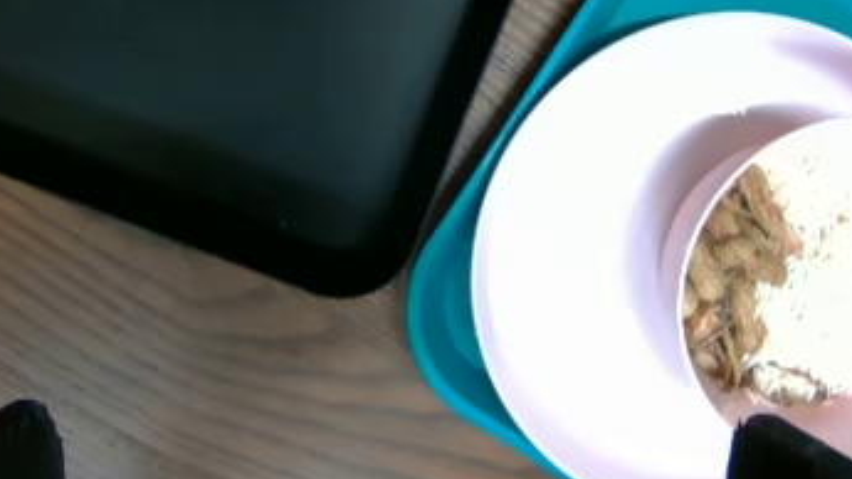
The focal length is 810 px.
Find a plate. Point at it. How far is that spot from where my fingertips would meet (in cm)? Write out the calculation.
Where the fingertips would meet: at (389, 447), depth ≈ 9.5 cm
Plate: at (717, 82), depth ≈ 29.2 cm
Forward = object depth - fingertip depth = 29.2 - 9.5 = 19.7 cm
Right of the fingertips ≈ 11.7 cm
Down from the fingertips ≈ -6.3 cm
Total distance = √(forward² + right² + down²) = √(19.7² + 11.7² + (-6.3)²) = 23.8 cm
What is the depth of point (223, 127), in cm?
29.4
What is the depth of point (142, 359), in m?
0.304
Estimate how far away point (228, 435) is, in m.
0.308
